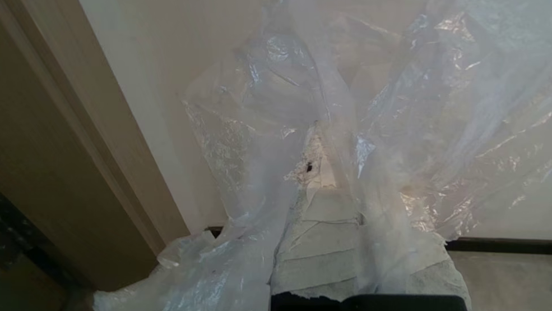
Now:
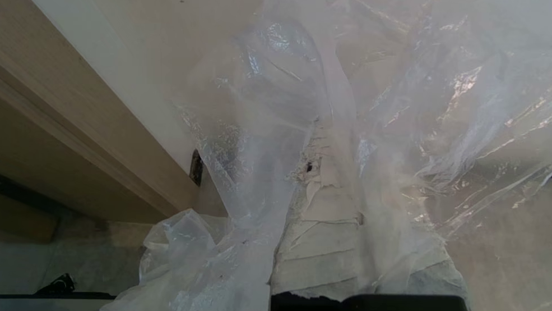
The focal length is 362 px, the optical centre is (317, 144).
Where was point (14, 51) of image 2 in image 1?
[99, 113]
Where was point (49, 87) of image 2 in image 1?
[113, 143]
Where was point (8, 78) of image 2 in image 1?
[92, 130]
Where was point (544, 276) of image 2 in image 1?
out of view
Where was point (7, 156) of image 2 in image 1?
[60, 206]
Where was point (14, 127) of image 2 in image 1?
[81, 172]
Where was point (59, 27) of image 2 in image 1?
[126, 103]
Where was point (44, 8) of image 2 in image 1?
[120, 89]
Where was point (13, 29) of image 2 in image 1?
[101, 98]
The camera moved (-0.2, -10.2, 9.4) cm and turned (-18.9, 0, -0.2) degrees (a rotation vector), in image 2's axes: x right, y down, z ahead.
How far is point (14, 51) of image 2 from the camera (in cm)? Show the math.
Match in image 1: (99, 113)
Lens distortion: small
With the camera's turn undone = (99, 113) rotated by (18.9, 0, 0.2) degrees = (80, -16)
Parallax in y = -16 - 51 = -67 px
Pixels from centre = -16 - 144 = -160 px
Depth = (focal length · move down - pixels from centre · move ahead) / parallax = (362 · (-10.2) - (-160) · 9.4) / (-67) = (-3692.4 - (-1504)) / (-67) = -2188.4 / (-67) = 32.7 cm
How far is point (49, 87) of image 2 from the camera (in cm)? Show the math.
Match in image 1: (113, 143)
Lens distortion: small
With the camera's turn undone = (113, 143) rotated by (18.9, 0, 0.2) degrees = (101, 18)
Parallax in y = 18 - 87 = -69 px
Pixels from centre = 18 - 144 = -126 px
Depth = (focal length · move down - pixels from centre · move ahead) / parallax = (362 · (-10.2) - (-126) · 9.4) / (-69) = (-3692.4 - (-1184.4)) / (-69) = -2508 / (-69) = 36.3 cm
